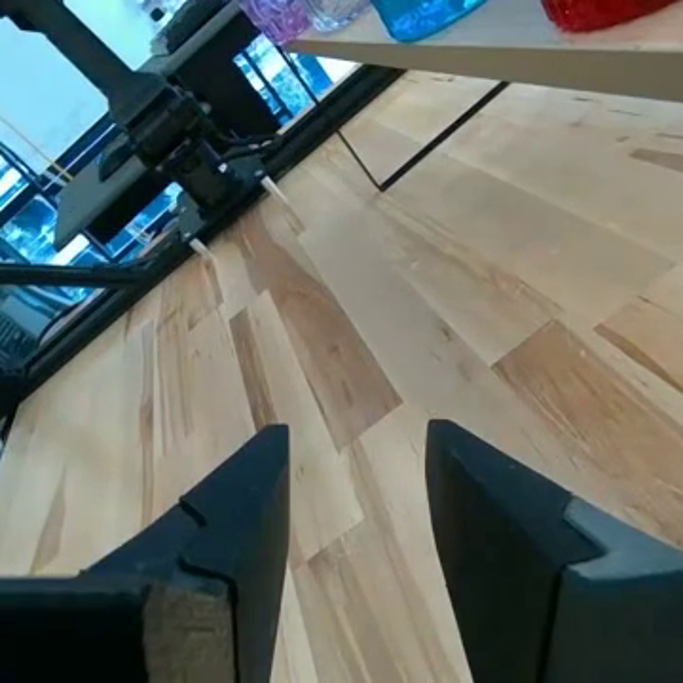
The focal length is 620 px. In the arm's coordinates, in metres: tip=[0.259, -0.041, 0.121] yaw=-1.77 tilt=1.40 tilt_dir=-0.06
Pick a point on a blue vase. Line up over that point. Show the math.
Blue vase: at (408, 27)
Going straight down, the gripper lands: below the image
Gap right in the image ≈ 0.051 m
Gap up in the image ≈ 0.157 m
Image right, in the arm's axes = (cos(yaw), sin(yaw)) = (cos(-1.77), sin(-1.77)) = (-0.198, -0.980)
Image up, in the arm's axes = (-sin(yaw), cos(yaw)) = (0.980, -0.198)
Move = gap right · image right + gap up · image up = 0.051 · (-0.198, -0.980) + 0.157 · (0.980, -0.198) = (0.144, -0.081) m
Goal = tip + move = (0.259, -0.041) + (0.144, -0.081) = (0.403, -0.122) m
Distance to move = √(0.144² + (-0.081)²) = 0.165 m
Lined up before the move (within 0.02 m)? 0.165 ≥ 0.02, so no
